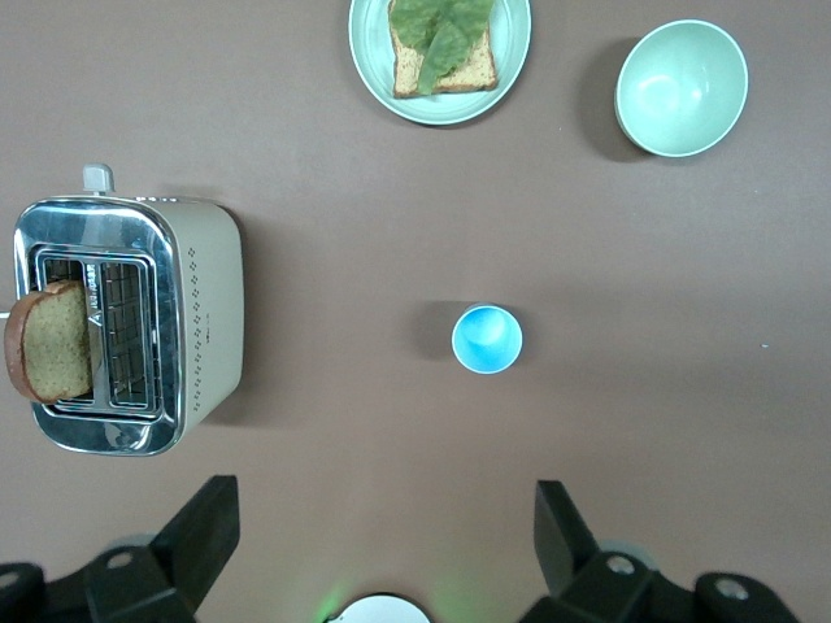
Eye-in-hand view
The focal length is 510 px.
If I'm looking into the lens and want the toaster moved next to the blue cup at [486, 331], do I move it to my left or right?
Answer: Left
Suppose someone at the camera is told the blue cup is leftward of the toaster. Were they told the truth?
Answer: No
